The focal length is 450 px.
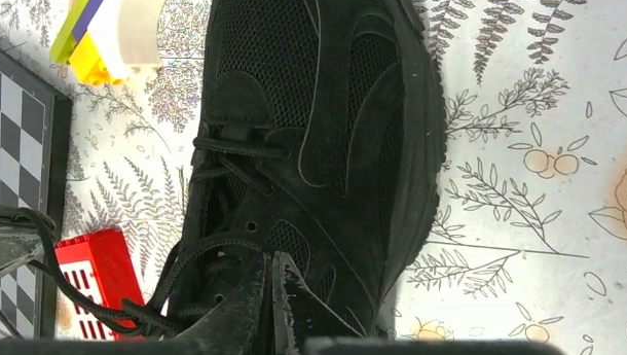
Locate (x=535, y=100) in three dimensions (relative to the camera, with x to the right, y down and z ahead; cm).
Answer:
(8.7, -3.0, 18.6)

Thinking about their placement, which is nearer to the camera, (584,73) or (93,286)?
(584,73)

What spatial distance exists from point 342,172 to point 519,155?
7.7 cm

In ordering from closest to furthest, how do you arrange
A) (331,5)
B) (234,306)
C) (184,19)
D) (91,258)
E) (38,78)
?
1. (234,306)
2. (331,5)
3. (184,19)
4. (91,258)
5. (38,78)

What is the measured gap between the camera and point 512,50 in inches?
7.38

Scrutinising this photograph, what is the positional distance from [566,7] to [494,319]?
132mm

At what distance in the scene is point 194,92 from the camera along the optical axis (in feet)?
0.922

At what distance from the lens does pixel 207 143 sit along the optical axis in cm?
17.5

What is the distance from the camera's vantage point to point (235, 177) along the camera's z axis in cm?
17.4

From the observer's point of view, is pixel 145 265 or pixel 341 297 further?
pixel 145 265

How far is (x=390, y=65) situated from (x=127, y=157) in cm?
23.2

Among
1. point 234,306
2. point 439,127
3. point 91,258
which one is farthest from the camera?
point 91,258

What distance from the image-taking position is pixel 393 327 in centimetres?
23.6

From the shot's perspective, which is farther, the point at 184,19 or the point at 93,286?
the point at 93,286

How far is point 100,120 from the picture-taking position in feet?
1.114

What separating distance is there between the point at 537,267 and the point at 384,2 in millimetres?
126

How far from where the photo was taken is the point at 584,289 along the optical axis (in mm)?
188

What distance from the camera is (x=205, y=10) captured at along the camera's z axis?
26.5 centimetres

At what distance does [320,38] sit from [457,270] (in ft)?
0.409

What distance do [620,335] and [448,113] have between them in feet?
0.372

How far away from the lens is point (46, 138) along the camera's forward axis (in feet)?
1.148

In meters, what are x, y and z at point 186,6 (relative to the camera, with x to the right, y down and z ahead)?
(-0.078, -0.104, 0.272)

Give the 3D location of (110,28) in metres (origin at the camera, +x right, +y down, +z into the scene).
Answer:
(-0.123, -0.090, 0.265)
